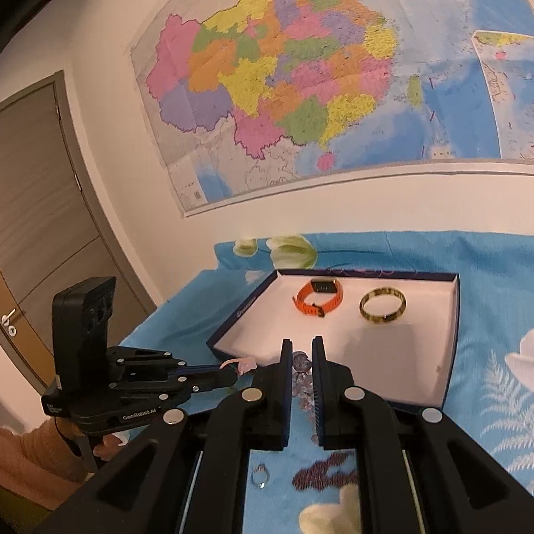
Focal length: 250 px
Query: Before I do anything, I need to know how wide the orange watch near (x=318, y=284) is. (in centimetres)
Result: 6.9 cm
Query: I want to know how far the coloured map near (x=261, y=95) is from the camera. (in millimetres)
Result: 350 mm
